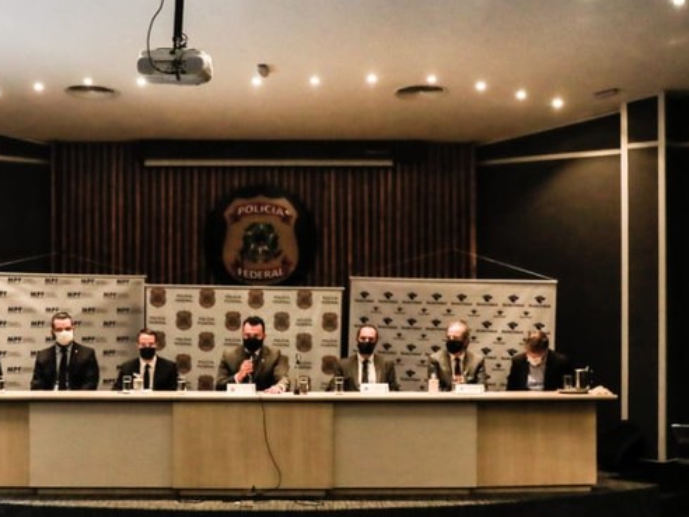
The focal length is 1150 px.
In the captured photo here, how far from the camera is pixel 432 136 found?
1274 centimetres

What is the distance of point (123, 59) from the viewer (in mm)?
9258

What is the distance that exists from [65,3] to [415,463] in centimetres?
391

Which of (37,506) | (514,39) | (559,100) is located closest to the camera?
(37,506)

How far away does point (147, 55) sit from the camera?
6870mm

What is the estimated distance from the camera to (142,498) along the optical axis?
25.0ft

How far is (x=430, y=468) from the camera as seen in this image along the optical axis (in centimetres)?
778

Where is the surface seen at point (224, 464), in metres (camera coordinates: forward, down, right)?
(7.62, 1.38, -0.80)

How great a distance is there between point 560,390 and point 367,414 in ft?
5.03

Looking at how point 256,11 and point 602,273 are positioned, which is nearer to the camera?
point 256,11

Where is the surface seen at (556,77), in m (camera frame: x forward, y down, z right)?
(10.09, -1.55, 1.81)

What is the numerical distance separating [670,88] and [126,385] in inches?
227

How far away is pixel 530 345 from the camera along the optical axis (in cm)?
915

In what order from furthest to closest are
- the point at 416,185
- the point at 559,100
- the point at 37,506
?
1. the point at 416,185
2. the point at 559,100
3. the point at 37,506

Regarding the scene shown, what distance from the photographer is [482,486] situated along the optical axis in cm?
790

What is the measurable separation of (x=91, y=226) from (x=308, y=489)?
19.9 ft

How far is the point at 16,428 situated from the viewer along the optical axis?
301 inches

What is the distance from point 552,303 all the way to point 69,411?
5668 millimetres

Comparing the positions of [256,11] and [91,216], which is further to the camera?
[91,216]

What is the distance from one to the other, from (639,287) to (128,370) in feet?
15.9

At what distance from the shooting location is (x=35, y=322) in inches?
452

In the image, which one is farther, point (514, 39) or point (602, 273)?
point (602, 273)

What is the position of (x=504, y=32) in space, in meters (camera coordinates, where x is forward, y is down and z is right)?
(8.66, -1.66, 1.18)
